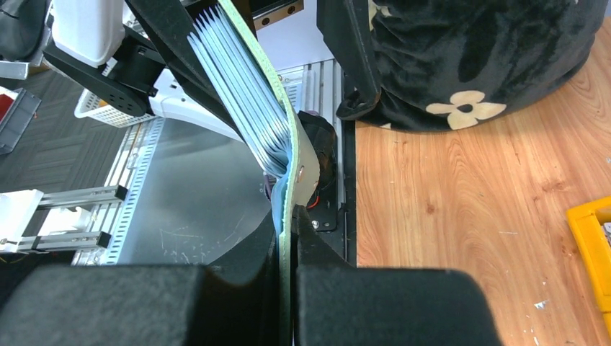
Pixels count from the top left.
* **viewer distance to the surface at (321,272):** 0.03 m
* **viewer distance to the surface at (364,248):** 0.48 m
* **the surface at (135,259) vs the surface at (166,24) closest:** the surface at (166,24)
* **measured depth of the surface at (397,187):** 0.51 m
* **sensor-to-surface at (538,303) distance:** 0.38 m
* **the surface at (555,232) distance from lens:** 0.41 m
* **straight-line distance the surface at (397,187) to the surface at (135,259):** 0.52 m
